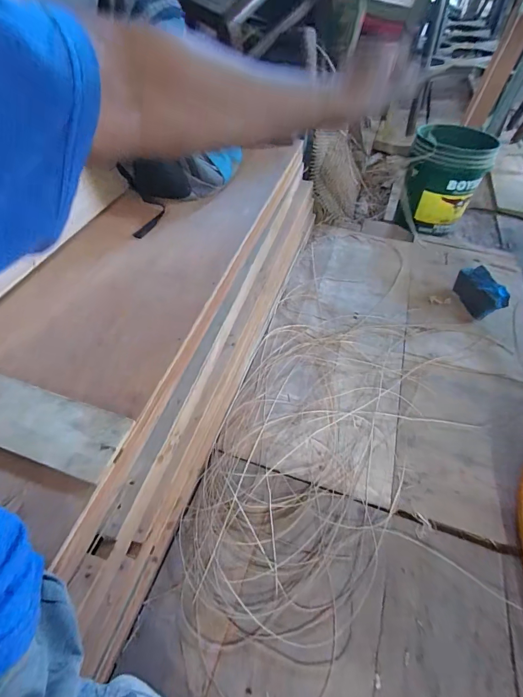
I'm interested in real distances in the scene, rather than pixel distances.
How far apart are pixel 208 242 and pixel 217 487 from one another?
1.754ft

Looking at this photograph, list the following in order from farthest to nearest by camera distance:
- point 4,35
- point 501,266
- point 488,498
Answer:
point 501,266
point 488,498
point 4,35

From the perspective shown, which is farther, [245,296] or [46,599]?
[245,296]

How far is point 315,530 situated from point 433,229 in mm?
1242

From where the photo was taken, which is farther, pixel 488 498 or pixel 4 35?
pixel 488 498

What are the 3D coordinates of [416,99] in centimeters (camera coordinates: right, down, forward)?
(95.8, -154.2, 214.5)

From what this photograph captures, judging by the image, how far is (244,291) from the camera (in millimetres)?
804

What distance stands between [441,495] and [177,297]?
69.4cm

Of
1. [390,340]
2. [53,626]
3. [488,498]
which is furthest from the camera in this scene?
[390,340]

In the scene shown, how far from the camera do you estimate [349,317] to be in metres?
1.07

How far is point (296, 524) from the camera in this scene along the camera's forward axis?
689 mm

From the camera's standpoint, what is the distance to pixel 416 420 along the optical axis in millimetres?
857

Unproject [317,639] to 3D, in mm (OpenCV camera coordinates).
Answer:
(93, 486, 579)

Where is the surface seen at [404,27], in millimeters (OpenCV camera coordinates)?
(736, -1652, 1784)

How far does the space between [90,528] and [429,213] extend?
1.48 m

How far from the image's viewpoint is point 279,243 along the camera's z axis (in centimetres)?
97.2

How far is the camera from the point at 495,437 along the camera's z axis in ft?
2.76

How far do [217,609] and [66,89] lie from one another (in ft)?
2.37

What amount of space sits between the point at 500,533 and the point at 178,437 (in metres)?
0.68

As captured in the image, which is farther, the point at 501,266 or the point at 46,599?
the point at 501,266

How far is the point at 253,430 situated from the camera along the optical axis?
0.81 meters

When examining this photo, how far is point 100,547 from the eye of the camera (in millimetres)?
463

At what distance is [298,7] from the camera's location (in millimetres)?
1212
